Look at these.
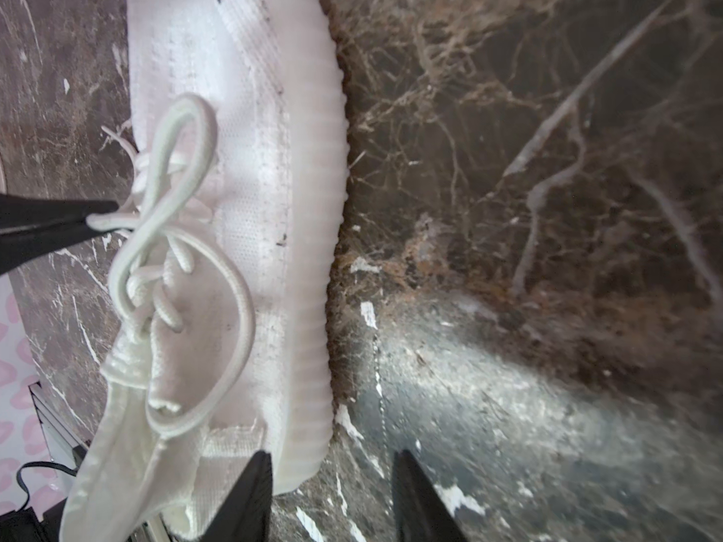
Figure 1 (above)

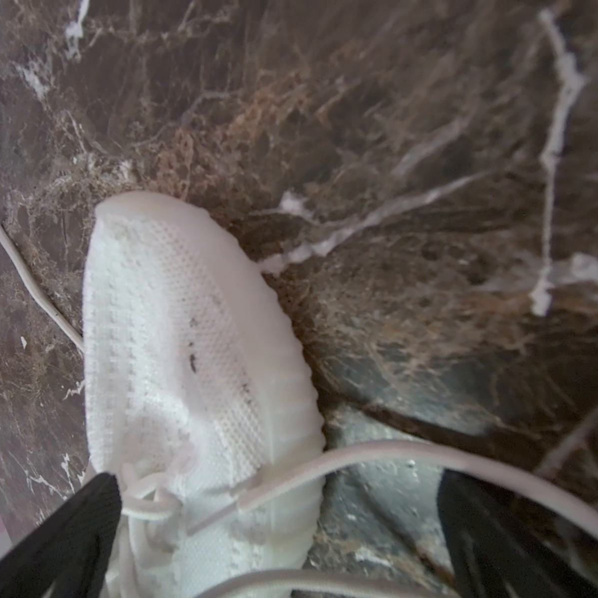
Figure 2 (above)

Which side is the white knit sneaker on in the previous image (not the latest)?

left

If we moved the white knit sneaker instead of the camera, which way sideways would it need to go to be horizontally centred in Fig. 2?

right

